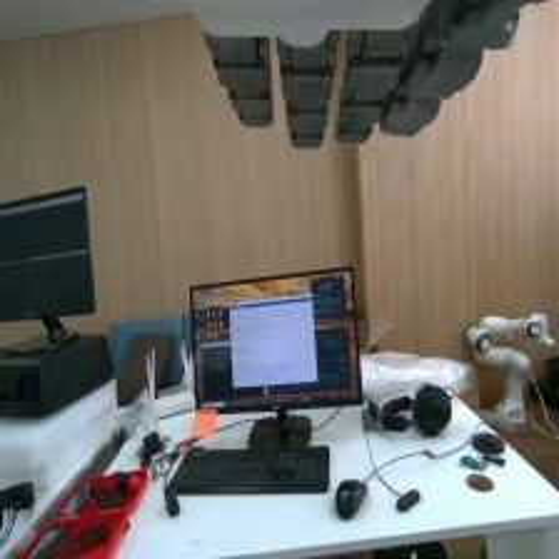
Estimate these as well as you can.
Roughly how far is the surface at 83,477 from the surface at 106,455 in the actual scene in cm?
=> The distance from the surface at 83,477 to the surface at 106,455 is 14.5cm.
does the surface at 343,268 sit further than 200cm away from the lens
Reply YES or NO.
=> NO
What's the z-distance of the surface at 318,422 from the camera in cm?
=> The z-distance from the camera to the surface at 318,422 is 114.6cm.
